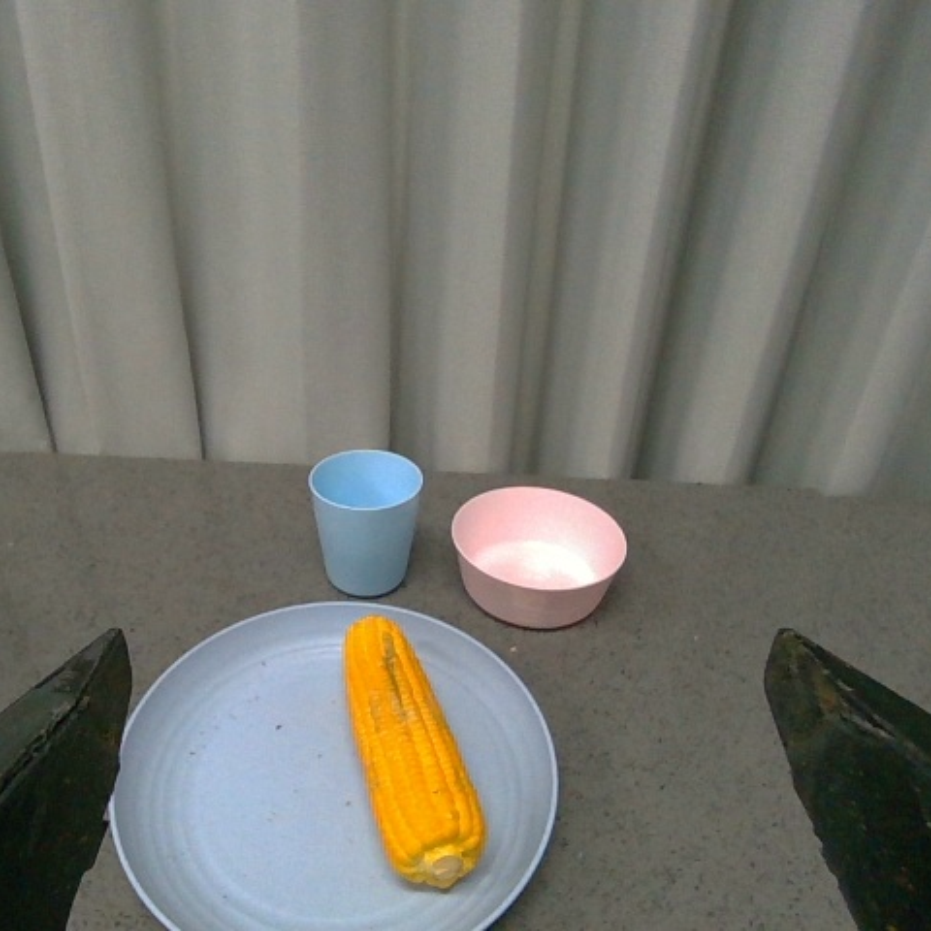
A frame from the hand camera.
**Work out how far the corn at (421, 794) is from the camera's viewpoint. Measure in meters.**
Approx. 0.348 m

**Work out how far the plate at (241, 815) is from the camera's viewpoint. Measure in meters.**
Approx. 0.394 m

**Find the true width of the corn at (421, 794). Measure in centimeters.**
Approx. 4.7 cm

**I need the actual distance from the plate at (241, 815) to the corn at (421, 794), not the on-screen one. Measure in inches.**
Approx. 4.1 in

